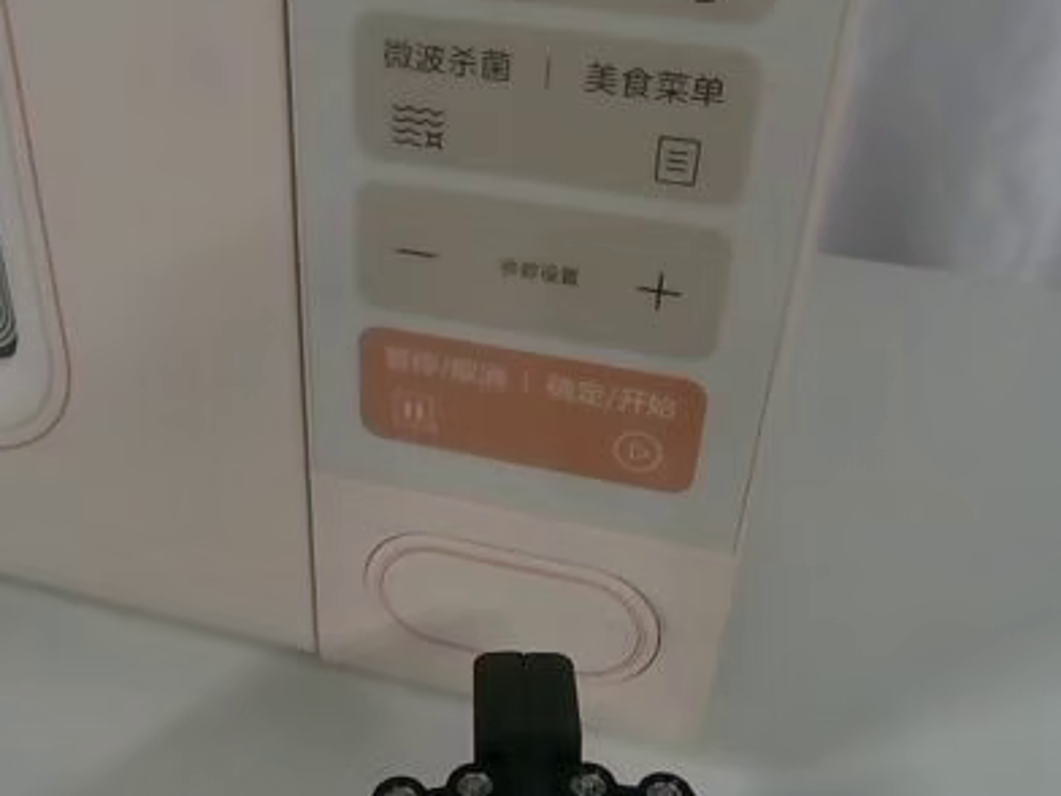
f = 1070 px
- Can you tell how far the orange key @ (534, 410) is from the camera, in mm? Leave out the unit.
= 180
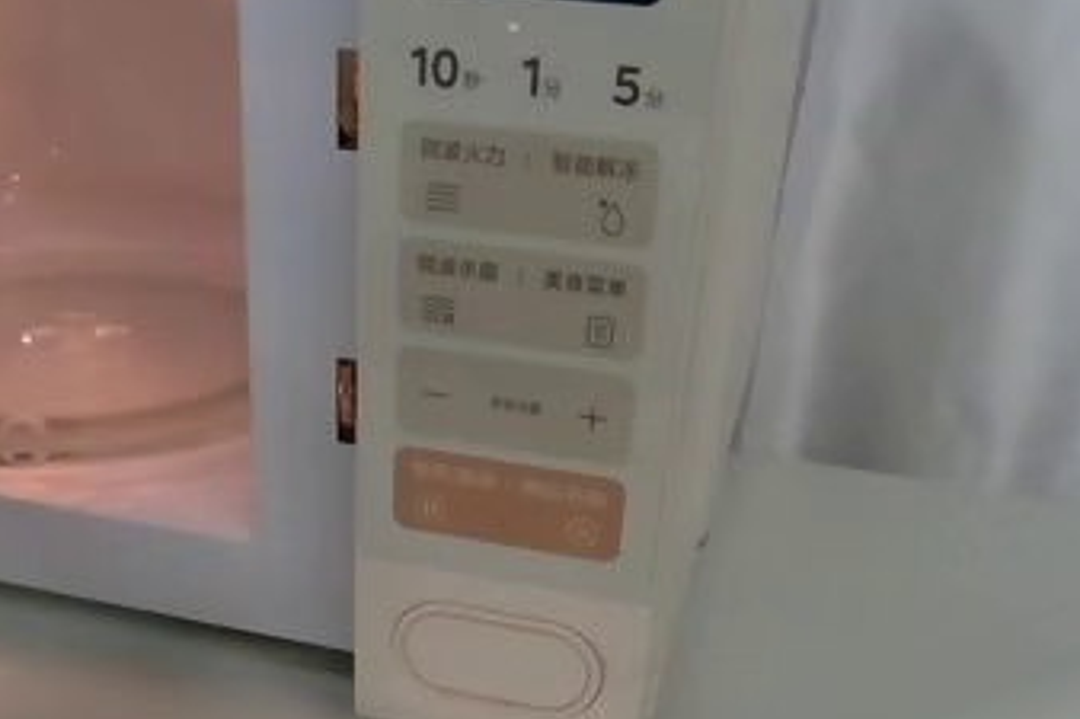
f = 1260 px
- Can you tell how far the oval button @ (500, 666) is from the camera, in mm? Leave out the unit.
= 337
